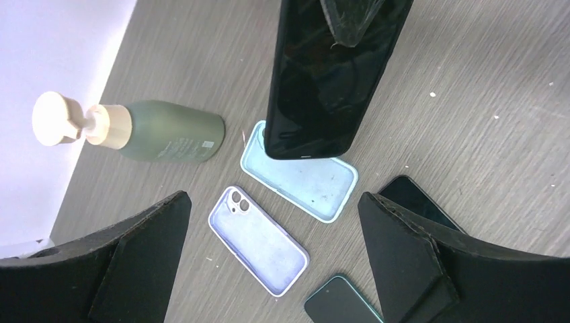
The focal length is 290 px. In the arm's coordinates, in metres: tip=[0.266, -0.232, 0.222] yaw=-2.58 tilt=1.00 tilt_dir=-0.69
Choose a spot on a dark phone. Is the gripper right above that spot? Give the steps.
Dark phone: at (327, 74)
Spot straight below the gripper: (362, 187)
Offset right in the image ≈ 0.013 m (as if seen from straight overhead; perspective puts the point's pixel left of the landing spot)
Offset up in the image ≈ 0.077 m
Image right, in the arm's axes = (cos(yaw), sin(yaw)) = (cos(-2.58), sin(-2.58)) = (-0.846, -0.533)
Image up, in the arm's axes = (-sin(yaw), cos(yaw)) = (0.533, -0.846)
Move = offset right · image right + offset up · image up = 0.013 · (-0.846, -0.533) + 0.077 · (0.533, -0.846) = (0.030, -0.072) m
Goal = tip + move = (0.266, -0.232) + (0.030, -0.072) = (0.296, -0.304) m
Length of the move = √(0.030² + (-0.072)²) = 0.078 m
Lined up (within 0.02 m)? 0.078 ≥ 0.02, so no
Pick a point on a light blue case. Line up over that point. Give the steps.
Light blue case: at (313, 183)
Spot straight below the gripper: (362, 187)
Offset right in the image ≈ -0.059 m
Offset up in the image ≈ 0.004 m
Image right, in the arm's axes = (cos(yaw), sin(yaw)) = (cos(-2.58), sin(-2.58)) = (-0.846, -0.533)
Image up, in the arm's axes = (-sin(yaw), cos(yaw)) = (0.533, -0.846)
Move = offset right · image right + offset up · image up = -0.059 · (-0.846, -0.533) + 0.004 · (0.533, -0.846) = (0.052, 0.028) m
Goal = tip + move = (0.266, -0.232) + (0.052, 0.028) = (0.318, -0.204) m
Length of the move = √(0.052² + 0.028²) = 0.059 m
Lined up before the move (within 0.02 m)? 0.059 ≥ 0.02, so no
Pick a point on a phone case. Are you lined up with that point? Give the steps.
Phone case: at (267, 252)
Spot straight below the gripper: (362, 187)
Offset right in the image ≈ -0.126 m
Offset up in the image ≈ -0.087 m
Image right, in the arm's axes = (cos(yaw), sin(yaw)) = (cos(-2.58), sin(-2.58)) = (-0.846, -0.533)
Image up, in the arm's axes = (-sin(yaw), cos(yaw)) = (0.533, -0.846)
Move = offset right · image right + offset up · image up = -0.126 · (-0.846, -0.533) + (-0.087) · (0.533, -0.846) = (0.060, 0.141) m
Goal = tip + move = (0.266, -0.232) + (0.060, 0.141) = (0.326, -0.091) m
Length of the move = √(0.060² + 0.141²) = 0.153 m
Lined up (within 0.02 m)? 0.153 ≥ 0.02, so no
